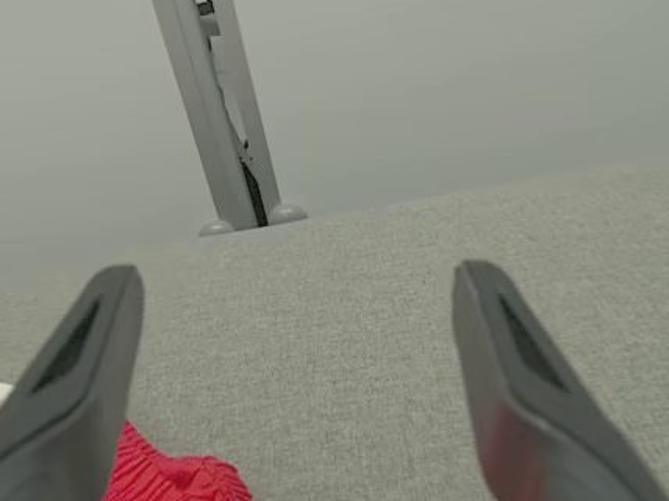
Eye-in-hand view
Q: Check whether the distance from the camera to point (x=7, y=194) is below 1000mm. True or false?
A: true
Q: Relative to the camera, is point (x=399, y=267) nearer than point (x=28, y=46)? True or false?
A: true
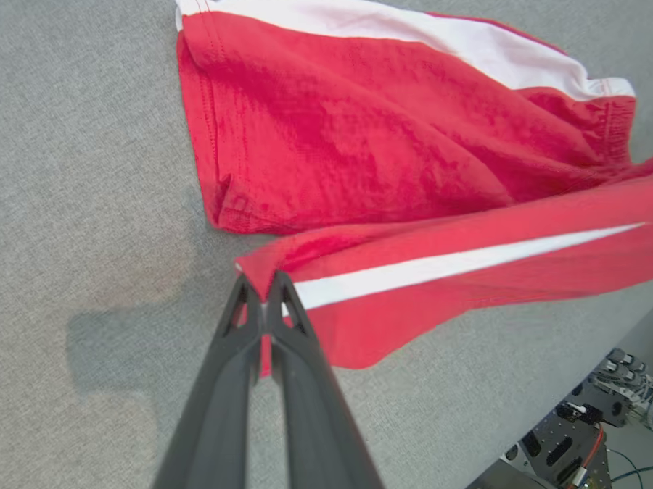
Q: Check whether the distance from the camera to point (x=114, y=142) is below 400mm. True or false?
A: true
Q: Relative to the camera, is point (x=36, y=463) nearer than point (x=464, y=114)? True or false?
A: true
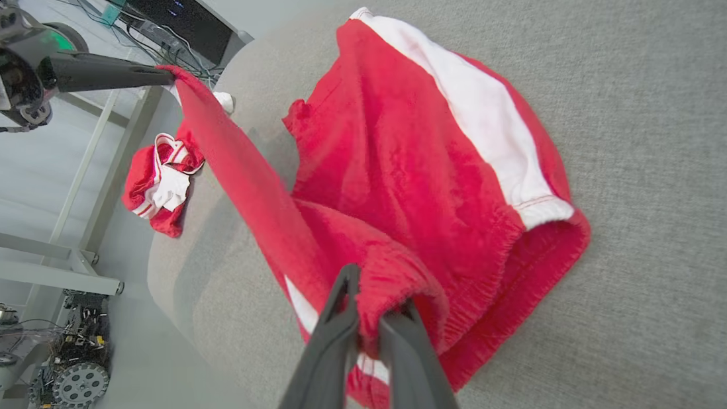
Q: Check whether the distance from the camera to point (x=153, y=206) is below 1100mm. True or false?
A: true
Q: Relative to the camera, is point (x=399, y=155) nearer than point (x=671, y=156)? True or false?
A: false
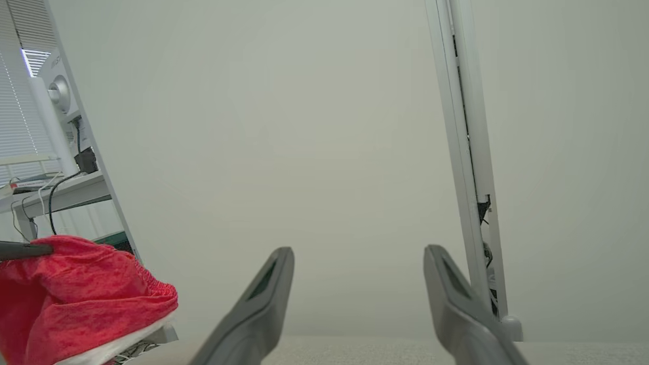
Q: Check whether the distance from the camera to point (x=440, y=25) is below 1000mm. True or false?
A: true
Q: Relative to the camera, is point (x=191, y=35) nearer than point (x=135, y=137)? True or false?
A: true
